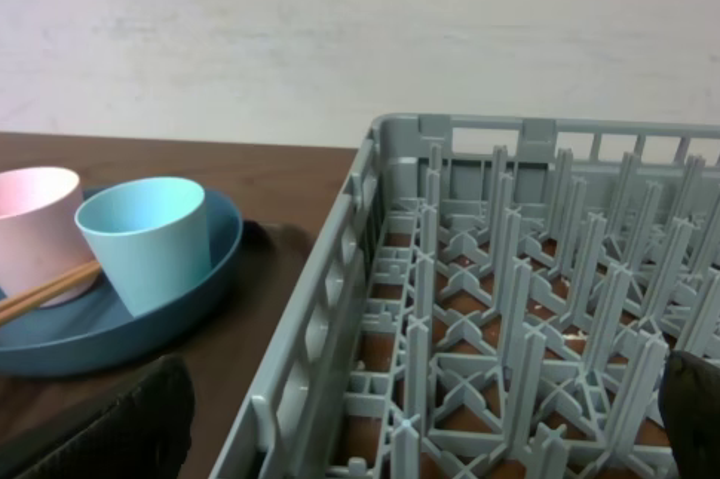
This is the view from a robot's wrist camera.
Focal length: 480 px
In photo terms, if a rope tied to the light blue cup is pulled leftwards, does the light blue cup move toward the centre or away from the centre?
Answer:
Away from the centre.
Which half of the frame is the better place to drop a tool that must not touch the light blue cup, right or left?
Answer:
Right.
